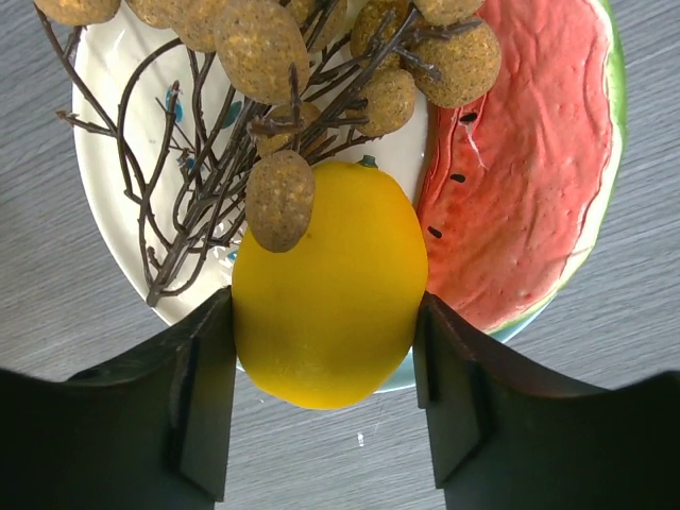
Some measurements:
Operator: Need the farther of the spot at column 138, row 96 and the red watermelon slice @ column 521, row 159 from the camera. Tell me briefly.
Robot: That's the spot at column 138, row 96.
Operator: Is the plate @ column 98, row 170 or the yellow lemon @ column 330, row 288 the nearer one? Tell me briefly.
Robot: The yellow lemon is nearer.
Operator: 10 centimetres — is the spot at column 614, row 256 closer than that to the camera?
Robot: nope
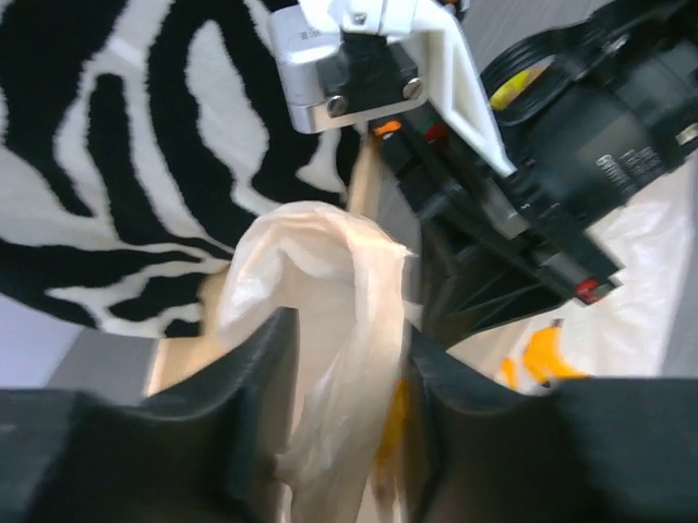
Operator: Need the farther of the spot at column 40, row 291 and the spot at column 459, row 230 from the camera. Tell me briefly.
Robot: That's the spot at column 40, row 291.
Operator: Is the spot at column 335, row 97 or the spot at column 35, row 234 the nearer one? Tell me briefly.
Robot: The spot at column 335, row 97 is nearer.
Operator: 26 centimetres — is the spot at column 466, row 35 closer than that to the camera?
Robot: nope
